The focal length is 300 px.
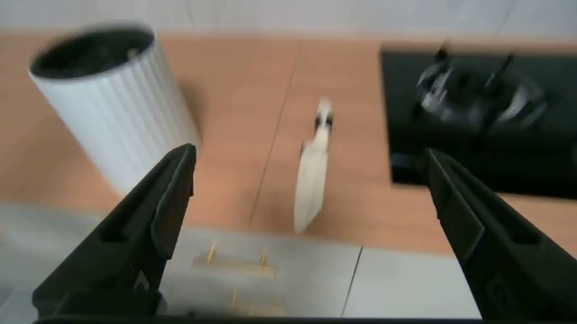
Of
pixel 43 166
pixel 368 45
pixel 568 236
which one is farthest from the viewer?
pixel 368 45

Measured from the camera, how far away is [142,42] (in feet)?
1.219

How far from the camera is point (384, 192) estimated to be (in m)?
0.436

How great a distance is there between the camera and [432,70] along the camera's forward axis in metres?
0.623

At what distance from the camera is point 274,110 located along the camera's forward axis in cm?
57.5

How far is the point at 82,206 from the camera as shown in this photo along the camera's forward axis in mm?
448

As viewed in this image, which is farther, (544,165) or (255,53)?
(255,53)

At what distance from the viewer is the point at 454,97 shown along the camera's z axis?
556 millimetres

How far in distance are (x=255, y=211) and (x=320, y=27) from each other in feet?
1.855

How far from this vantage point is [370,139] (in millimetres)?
509

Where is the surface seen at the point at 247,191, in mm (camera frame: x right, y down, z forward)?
(-59, 46, 449)

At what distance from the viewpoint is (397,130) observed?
519 millimetres

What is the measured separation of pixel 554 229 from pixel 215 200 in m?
0.471

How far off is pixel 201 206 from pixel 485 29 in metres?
0.787

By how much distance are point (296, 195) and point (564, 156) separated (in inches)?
17.34

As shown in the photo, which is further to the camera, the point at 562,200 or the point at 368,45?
the point at 368,45

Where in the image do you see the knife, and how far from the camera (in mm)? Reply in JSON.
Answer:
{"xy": [310, 180], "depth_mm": 442}

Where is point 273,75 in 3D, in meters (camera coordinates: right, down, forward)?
(-0.028, -0.191, 0.657)
